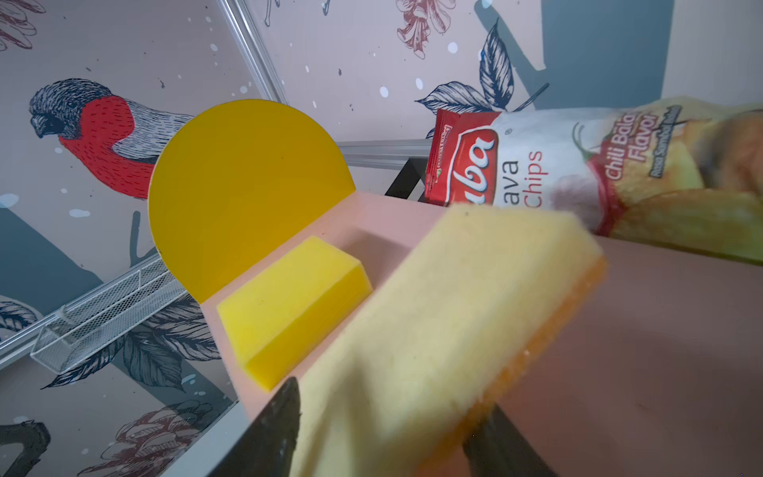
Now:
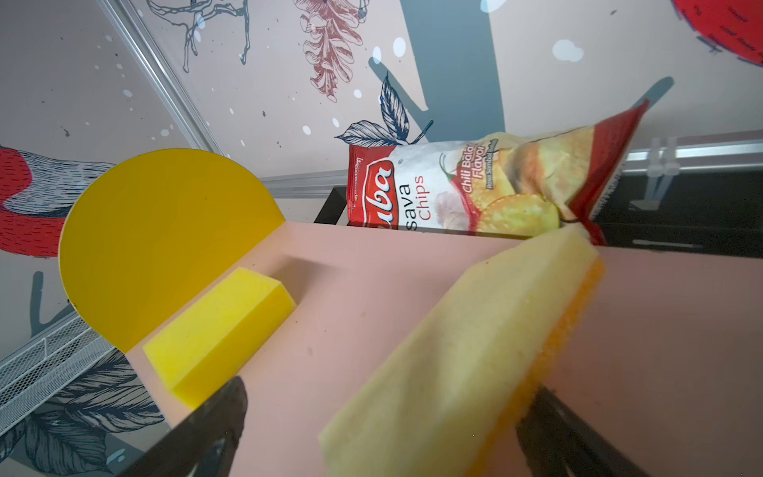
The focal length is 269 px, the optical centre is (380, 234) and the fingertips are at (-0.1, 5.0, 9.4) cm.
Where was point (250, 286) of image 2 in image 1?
[326, 259]
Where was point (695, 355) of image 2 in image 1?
out of view
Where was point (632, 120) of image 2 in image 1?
out of view
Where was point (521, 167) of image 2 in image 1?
[726, 150]
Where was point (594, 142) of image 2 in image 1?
out of view
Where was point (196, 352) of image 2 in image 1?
[268, 326]
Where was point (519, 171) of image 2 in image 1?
[722, 156]
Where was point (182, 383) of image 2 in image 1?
[255, 359]
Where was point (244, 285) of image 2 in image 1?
[319, 257]
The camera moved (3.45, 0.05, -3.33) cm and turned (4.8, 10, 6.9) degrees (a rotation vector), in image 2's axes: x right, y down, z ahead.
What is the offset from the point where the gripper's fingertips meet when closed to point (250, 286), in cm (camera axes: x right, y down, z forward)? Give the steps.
In image 1: (326, 259)
Lens distortion: small
With the camera's turn undone = (326, 259) rotated by (-4.8, -10, -6.9) degrees = (279, 294)
Disparity in x = 279 - 250 = 29 px
Pixels from centre = 279 - 380 = -101 px
Depth = (focal length × move right - pixels from centre × move ahead) / disparity = (269 × 3.45 - (-101) × (-3.33)) / 29 = (928.05 - 336.33) / 29 = 591.72 / 29 = 20.4 cm
Right of the camera ≈ -9.9 cm
Down from the camera ≈ 3.7 cm
Offset = (right, down, depth) - fingertips = (-9.9, 3.7, 20.4) - (-0.1, 5.0, 9.4) = (-9.8, -1.3, 11.0) cm
Between the fingers? no
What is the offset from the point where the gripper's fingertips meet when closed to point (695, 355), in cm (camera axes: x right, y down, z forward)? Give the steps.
In image 1: out of view, so can't triangulate
Depth ≈ 10.9 cm
Right of the camera ≈ 12.8 cm
Down from the camera ≈ 4.6 cm
Offset = (right, down, depth) - fingertips = (12.8, 4.6, 10.9) - (-0.1, 5.0, 9.4) = (12.9, -0.4, 1.5) cm
Between the fingers? no
